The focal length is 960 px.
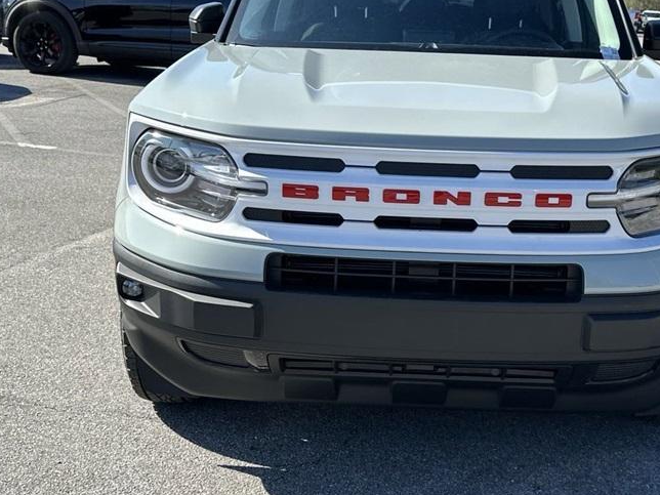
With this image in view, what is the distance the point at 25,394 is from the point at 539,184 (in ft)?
6.98

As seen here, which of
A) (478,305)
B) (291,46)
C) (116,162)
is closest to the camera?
(478,305)

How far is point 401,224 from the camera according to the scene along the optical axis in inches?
105

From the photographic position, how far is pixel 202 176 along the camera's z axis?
9.21 feet

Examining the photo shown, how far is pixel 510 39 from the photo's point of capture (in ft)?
13.2

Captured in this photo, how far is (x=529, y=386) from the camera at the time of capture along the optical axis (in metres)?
2.77

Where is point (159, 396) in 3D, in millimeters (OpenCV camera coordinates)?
(-586, 511, 3380)

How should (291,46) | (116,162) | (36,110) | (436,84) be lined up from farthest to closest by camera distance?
(36,110), (116,162), (291,46), (436,84)

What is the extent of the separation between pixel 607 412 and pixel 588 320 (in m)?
0.46

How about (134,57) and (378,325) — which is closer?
(378,325)

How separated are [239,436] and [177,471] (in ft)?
1.01

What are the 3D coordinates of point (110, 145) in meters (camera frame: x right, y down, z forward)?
(-1.89, -0.89, 8.38)

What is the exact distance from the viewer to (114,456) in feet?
10.6

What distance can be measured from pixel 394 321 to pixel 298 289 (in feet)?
0.92

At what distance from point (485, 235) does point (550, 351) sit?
0.37 meters

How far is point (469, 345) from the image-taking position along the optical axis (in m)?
2.65

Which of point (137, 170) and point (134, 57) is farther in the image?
point (134, 57)

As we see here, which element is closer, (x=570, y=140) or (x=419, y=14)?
(x=570, y=140)

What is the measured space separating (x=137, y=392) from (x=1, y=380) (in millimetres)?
701

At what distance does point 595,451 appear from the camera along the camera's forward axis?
330 cm

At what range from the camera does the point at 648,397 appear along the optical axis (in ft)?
9.36

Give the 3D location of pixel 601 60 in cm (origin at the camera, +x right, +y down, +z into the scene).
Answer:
(109, -75, 374)

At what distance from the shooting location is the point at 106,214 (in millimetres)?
6161
